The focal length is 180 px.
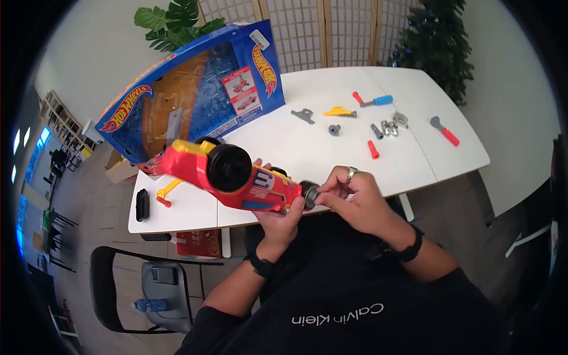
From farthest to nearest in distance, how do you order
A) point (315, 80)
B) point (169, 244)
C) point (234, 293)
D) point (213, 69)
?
point (169, 244), point (315, 80), point (213, 69), point (234, 293)

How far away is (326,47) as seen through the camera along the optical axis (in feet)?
3.38

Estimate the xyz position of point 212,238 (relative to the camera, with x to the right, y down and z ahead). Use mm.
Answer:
(-477, 363, 1023)

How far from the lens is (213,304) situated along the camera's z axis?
295 mm

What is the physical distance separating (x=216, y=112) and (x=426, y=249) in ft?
2.12

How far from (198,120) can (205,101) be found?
2.87 inches

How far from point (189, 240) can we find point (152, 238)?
420 mm

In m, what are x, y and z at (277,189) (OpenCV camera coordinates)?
(-0.014, 0.011, 0.236)

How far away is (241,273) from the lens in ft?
1.04

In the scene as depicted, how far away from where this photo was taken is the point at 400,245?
23.7 centimetres

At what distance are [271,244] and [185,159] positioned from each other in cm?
21.8

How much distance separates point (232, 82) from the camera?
16.12 inches

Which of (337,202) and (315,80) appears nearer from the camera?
(337,202)

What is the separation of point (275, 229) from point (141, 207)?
19.56 inches

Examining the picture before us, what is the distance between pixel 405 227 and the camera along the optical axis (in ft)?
0.78

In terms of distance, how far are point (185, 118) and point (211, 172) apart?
0.44 meters

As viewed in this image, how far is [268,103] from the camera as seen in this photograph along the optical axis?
52.9 cm

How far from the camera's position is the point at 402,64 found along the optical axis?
83.8cm

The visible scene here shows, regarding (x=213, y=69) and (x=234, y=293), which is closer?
(x=234, y=293)

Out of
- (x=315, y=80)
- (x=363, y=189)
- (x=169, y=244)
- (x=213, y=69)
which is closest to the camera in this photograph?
(x=363, y=189)

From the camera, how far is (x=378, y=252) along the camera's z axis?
0.28 metres

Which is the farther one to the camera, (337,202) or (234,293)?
(234,293)

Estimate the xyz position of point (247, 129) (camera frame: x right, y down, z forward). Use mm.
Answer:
(-125, -154, 531)
